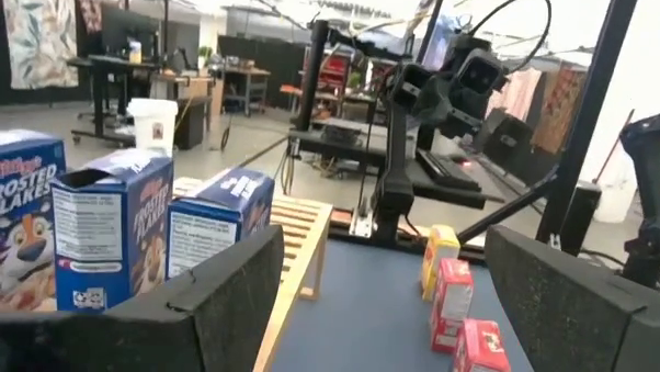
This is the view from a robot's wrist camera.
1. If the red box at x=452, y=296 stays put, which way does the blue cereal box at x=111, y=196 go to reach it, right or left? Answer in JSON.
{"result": "right"}
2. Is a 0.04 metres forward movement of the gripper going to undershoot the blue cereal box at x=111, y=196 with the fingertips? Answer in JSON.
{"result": true}
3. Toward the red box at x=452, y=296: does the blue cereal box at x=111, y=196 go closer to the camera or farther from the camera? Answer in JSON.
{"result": "farther"}
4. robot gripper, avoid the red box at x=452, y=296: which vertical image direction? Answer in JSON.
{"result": "up"}
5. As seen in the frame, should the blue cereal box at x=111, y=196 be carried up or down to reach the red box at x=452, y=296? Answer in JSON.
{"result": "down"}
